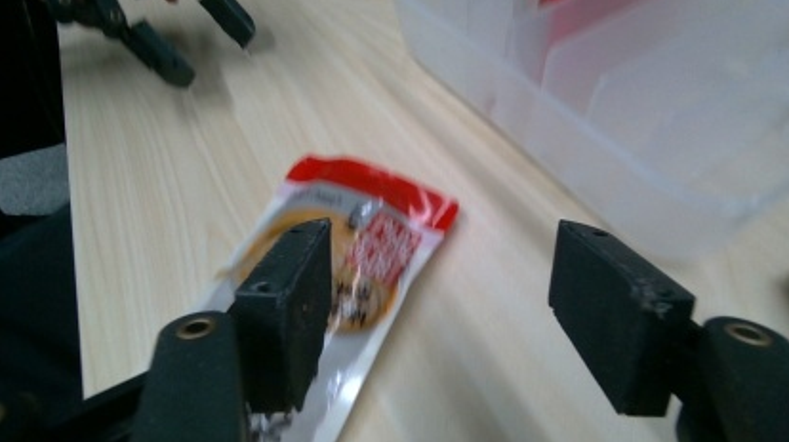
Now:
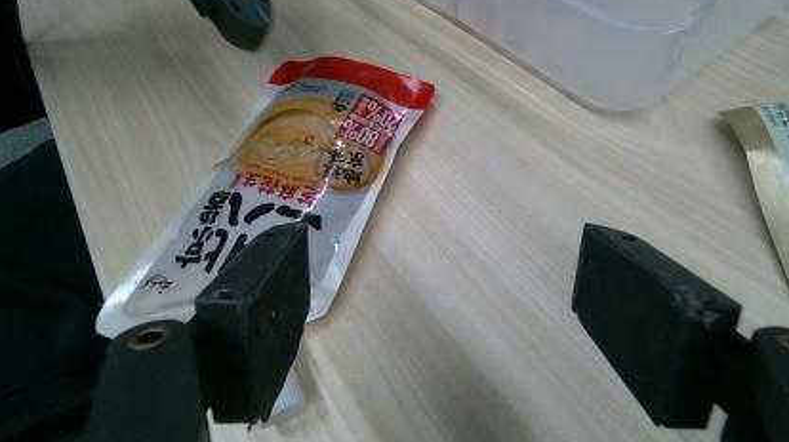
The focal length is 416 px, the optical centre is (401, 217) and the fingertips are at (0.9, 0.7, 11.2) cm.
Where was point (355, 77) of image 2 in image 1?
[374, 185]
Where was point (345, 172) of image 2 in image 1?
[350, 313]
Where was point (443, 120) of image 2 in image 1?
[465, 245]
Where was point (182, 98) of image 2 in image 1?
[199, 182]
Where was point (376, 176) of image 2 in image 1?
[384, 315]
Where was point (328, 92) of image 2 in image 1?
[344, 204]
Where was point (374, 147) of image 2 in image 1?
[384, 281]
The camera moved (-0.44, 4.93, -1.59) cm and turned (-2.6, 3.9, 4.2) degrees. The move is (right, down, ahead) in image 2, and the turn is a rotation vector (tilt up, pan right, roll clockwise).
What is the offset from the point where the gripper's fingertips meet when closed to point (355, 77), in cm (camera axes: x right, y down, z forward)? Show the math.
In image 1: (374, 185)
Lens distortion: small
Without the rotation = (374, 185) rotated by (2.6, -3.9, -4.2) degrees = (342, 169)
Parallax in y = 169 - 77 = 92 px
Pixels from centre = 169 - 217 = -48 px
Depth = (focal length * move down - pixels from centre * move ahead) / parallax = (416 * 4.93 - (-48) * (-1.59)) / 92 = (2050.88 - 76.32) / 92 = 1974.56 / 92 = 21.5 cm
Right of the camera = (x - centre x) * depth / focal length = (355 - 401) * 21.5 / 416 = -2.4 cm
Down from the camera = (y - centre y) * depth / focal length = (77 - 217) * 21.5 / 416 = -7.2 cm
From the fingertips = (right, down, depth) - fingertips = (-2.4, -7.2, 21.5) - (0.9, 0.7, 11.2) = (-3.3, -7.9, 10.3) cm
Between the fingers? no
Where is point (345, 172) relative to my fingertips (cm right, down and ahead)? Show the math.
In image 1: (350, 313)
Lens distortion: small
Without the rotation = (350, 313) rotated by (2.6, -3.9, -4.2) degrees = (328, 299)
Parallax in y = 299 - 172 = 127 px
Pixels from centre = 299 - 217 = 82 px
Depth = (focal length * move down - pixels from centre * move ahead) / parallax = (416 * 4.93 - 82 * (-1.59)) / 127 = (2050.88 - (-130.38)) / 127 = 2181.26 / 127 = 17.2 cm
Right of the camera = (x - centre x) * depth / focal length = (345 - 401) * 17.2 / 416 = -2.3 cm
Down from the camera = (y - centre y) * depth / focal length = (172 - 217) * 17.2 / 416 = -1.9 cm
From the fingertips = (right, down, depth) - fingertips = (-2.3, -1.9, 17.2) - (0.9, 0.7, 11.2) = (-3.2, -2.6, 6.0) cm
Between the fingers? no
